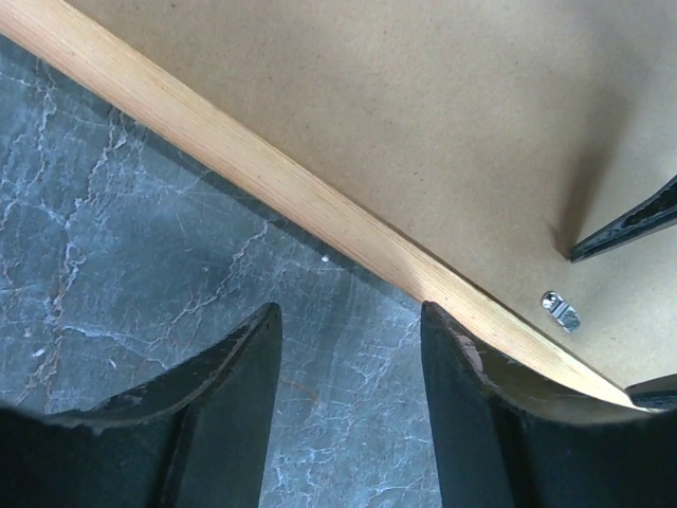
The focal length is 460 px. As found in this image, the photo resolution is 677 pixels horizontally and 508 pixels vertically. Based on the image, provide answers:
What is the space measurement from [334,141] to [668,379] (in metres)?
0.136

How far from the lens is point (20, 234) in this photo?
138 millimetres

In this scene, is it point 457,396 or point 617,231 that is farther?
point 617,231

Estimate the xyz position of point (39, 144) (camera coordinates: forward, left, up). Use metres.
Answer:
(0.133, 0.085, 0.031)

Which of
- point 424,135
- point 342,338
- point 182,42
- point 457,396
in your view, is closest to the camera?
point 457,396

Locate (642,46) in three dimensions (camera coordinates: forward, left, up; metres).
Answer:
(0.161, -0.111, 0.076)

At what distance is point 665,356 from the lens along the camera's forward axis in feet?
0.655

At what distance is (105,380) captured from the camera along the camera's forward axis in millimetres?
154

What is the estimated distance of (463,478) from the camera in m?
0.091

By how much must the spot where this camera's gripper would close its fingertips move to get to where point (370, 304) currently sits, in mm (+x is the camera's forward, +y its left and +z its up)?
(21, -9, 0)

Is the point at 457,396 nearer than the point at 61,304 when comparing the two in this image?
Yes

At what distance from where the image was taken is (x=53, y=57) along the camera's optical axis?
118 millimetres

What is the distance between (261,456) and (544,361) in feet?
0.374

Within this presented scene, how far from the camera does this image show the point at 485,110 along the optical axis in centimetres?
15.2

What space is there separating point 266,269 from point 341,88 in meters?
0.064

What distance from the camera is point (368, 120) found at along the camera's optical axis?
0.143 meters

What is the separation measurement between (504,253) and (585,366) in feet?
0.206

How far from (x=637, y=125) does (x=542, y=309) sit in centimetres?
7.8

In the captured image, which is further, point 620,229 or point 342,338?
point 342,338

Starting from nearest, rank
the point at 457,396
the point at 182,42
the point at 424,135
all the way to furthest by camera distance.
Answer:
the point at 457,396 < the point at 182,42 < the point at 424,135

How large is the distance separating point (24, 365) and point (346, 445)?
4.56 inches

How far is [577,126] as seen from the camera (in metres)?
0.161

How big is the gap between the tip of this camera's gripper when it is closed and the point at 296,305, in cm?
2.3

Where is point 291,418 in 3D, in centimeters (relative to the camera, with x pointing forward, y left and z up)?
(17.4, 1.8, -6.2)

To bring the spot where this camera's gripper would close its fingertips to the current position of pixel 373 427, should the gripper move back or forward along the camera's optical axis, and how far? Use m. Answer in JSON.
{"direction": "forward", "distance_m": 0.034}

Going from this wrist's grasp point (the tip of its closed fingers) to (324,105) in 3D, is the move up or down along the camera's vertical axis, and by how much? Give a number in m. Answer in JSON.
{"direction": "up", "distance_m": 0.064}

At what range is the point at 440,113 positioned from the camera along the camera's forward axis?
0.148m
